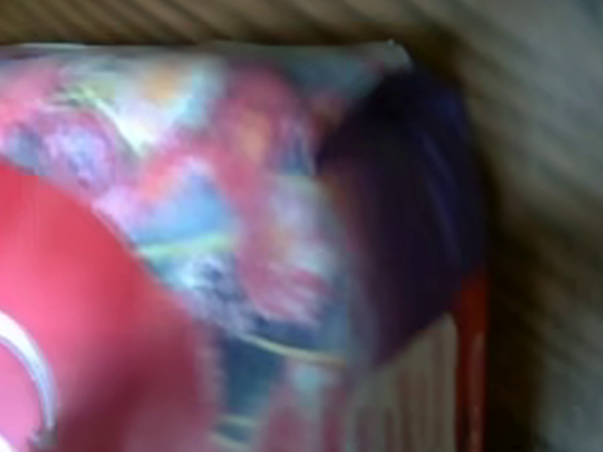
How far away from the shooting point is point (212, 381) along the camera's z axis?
0.264 feet

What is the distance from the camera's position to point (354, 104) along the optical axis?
78 millimetres

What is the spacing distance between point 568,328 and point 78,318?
75mm

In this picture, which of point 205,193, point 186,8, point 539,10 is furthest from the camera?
point 186,8

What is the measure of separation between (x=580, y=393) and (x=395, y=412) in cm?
5.1

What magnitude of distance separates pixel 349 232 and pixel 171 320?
21 mm

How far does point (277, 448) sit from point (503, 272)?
5.7cm

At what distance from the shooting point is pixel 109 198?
83 millimetres

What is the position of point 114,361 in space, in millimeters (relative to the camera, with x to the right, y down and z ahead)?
(-21, 15, 85)

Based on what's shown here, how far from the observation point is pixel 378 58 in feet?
0.290

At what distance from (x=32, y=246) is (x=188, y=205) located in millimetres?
22

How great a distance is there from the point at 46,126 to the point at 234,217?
0.027 metres

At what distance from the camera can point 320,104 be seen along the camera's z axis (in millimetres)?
75

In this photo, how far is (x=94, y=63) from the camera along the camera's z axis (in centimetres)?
8.9

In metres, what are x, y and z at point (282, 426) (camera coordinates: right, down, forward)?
(-0.002, 0.020, 0.080)

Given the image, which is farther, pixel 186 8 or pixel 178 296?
pixel 186 8

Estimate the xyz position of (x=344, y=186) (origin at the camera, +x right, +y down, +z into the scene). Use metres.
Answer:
(0.004, -0.004, 0.075)

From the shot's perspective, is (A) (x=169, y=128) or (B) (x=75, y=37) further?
(B) (x=75, y=37)

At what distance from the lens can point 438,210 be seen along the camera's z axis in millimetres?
96

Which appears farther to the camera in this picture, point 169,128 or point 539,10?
point 539,10

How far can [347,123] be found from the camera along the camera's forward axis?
0.077 meters

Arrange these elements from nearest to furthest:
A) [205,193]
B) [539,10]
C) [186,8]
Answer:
[205,193], [539,10], [186,8]

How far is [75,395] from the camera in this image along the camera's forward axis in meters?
0.088
